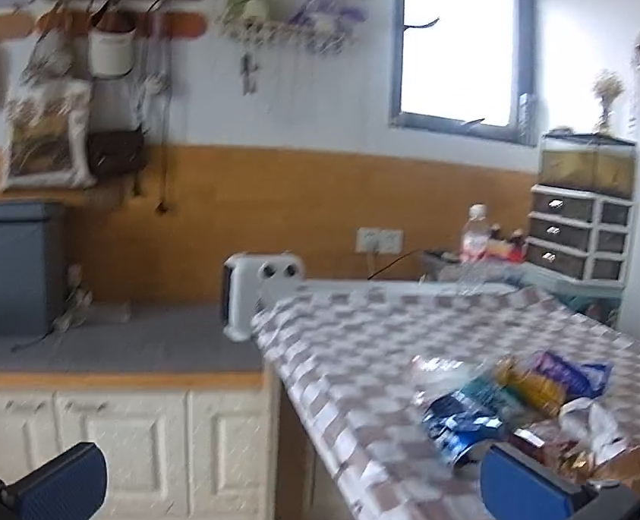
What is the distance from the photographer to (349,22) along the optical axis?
1.848 meters

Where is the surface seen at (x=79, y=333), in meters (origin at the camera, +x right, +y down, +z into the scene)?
(-0.682, 0.200, 1.496)

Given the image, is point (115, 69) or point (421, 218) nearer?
point (115, 69)

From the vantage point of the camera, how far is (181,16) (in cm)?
174.7

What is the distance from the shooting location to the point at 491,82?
2.185m

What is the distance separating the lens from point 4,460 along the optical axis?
50.33 inches

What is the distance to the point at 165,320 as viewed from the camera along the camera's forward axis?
5.507 feet

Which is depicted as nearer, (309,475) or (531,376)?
(531,376)

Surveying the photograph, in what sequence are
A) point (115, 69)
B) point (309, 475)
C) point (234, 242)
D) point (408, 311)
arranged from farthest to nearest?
point (234, 242)
point (115, 69)
point (309, 475)
point (408, 311)

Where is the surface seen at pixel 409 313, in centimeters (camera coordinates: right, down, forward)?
(17.7, 10.3, 110.5)

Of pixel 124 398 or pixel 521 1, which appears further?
pixel 521 1

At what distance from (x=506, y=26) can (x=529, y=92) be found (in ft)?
0.986

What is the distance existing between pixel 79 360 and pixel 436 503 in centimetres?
113.5

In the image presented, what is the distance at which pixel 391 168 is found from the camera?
2023mm

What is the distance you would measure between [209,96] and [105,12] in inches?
18.30

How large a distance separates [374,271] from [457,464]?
1.574 m

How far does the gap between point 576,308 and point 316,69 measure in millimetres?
1176

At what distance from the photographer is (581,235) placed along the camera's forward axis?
1654mm

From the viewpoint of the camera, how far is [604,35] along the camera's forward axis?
1762 millimetres

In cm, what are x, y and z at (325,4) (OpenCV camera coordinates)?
(2.6, -88.6, 181.8)

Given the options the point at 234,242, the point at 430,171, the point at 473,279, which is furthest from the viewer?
the point at 430,171

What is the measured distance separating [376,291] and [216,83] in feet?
3.380

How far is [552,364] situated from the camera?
697 mm
